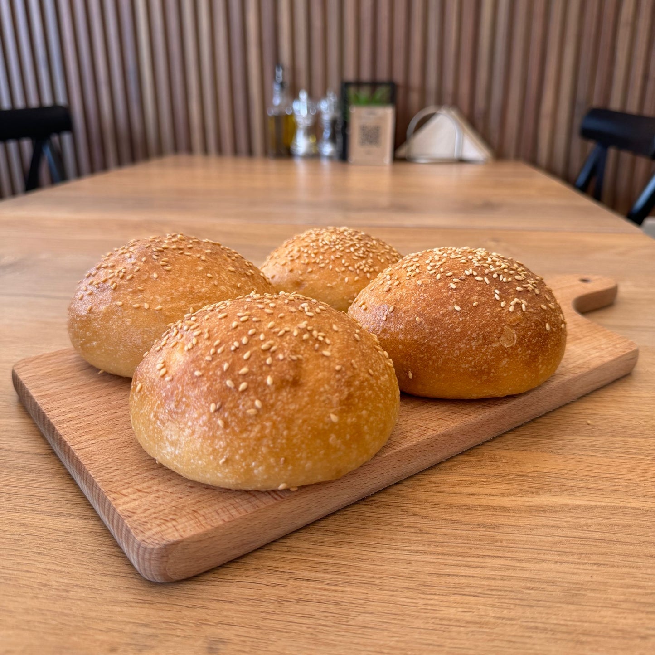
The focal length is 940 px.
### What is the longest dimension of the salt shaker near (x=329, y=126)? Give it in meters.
Best guess, 0.095 m.

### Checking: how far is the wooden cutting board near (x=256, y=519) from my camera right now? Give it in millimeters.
I'd estimate 425 mm.

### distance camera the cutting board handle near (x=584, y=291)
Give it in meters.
It's about 0.624 m away.

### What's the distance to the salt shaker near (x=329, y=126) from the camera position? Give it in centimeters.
The salt shaker near (x=329, y=126) sits about 129.7 cm away.

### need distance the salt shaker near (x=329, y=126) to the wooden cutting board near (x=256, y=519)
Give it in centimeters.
Around 94.6 cm, point to point.

